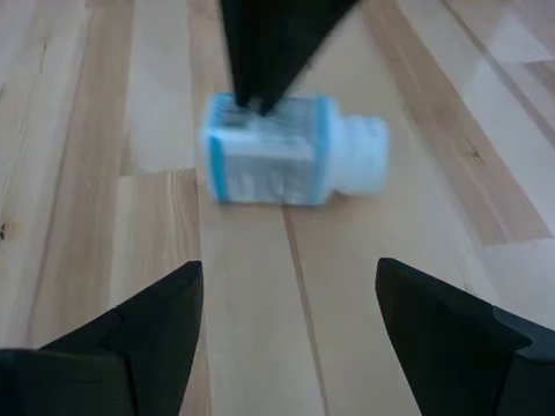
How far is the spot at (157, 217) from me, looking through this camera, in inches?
7.6 in
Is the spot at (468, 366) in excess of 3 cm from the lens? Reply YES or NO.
YES
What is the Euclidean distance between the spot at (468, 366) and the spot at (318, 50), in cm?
12.2 cm
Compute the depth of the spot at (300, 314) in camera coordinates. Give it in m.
0.167 m
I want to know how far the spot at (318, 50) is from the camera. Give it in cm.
14.8 cm
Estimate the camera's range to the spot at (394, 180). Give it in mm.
213 mm
